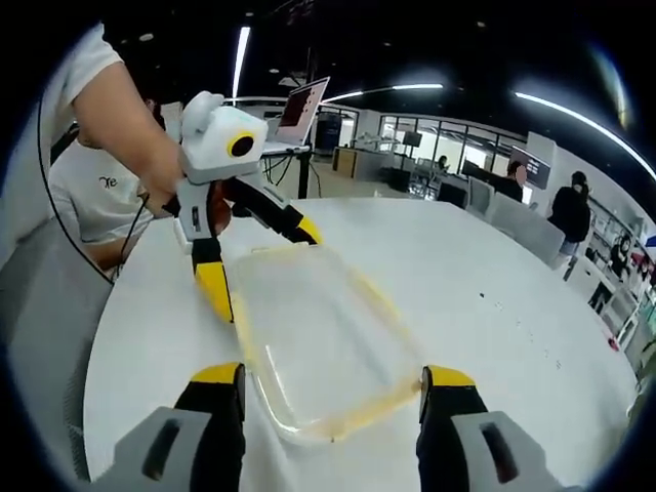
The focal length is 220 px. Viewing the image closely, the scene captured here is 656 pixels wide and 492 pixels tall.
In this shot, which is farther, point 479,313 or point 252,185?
point 479,313

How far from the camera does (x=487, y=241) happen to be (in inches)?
22.08

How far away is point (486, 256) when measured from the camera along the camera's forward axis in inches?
18.01

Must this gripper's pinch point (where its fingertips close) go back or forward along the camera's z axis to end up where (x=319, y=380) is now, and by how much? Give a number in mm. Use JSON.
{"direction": "forward", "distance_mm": 21}

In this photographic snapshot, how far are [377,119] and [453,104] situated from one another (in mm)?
2332

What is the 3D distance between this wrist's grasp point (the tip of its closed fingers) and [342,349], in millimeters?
53

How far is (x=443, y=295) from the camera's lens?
303 mm

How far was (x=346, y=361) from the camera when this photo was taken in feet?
0.542

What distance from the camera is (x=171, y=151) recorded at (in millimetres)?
161

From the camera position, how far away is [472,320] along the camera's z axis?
0.261 metres

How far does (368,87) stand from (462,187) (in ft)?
10.760

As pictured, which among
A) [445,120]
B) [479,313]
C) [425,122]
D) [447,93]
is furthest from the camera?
[425,122]

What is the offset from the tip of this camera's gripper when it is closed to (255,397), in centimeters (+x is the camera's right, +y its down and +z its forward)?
(-7.1, 5.4, 1.4)

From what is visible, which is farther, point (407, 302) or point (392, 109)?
point (392, 109)

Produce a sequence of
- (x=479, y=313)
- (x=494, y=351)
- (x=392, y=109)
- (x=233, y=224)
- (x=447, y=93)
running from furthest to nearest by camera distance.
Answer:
1. (x=392, y=109)
2. (x=447, y=93)
3. (x=233, y=224)
4. (x=479, y=313)
5. (x=494, y=351)

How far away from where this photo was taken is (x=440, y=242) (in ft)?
1.569

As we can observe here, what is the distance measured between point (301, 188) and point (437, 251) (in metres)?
0.583

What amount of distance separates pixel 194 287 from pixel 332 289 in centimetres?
19.1

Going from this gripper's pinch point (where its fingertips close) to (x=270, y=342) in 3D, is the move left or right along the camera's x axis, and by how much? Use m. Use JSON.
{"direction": "left", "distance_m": 0.064}

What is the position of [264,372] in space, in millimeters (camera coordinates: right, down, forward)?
(-51, 88, 150)

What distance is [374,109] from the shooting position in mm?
5097

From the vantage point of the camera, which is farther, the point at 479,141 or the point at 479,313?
the point at 479,141

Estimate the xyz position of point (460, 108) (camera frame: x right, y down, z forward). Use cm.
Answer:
(315.8, -371.8, 348.2)

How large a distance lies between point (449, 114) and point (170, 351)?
6.223 metres

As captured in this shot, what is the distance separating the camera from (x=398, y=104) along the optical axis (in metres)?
4.564

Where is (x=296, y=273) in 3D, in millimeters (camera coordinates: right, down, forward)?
(-36, 12, 233)

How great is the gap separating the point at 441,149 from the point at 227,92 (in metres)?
5.760
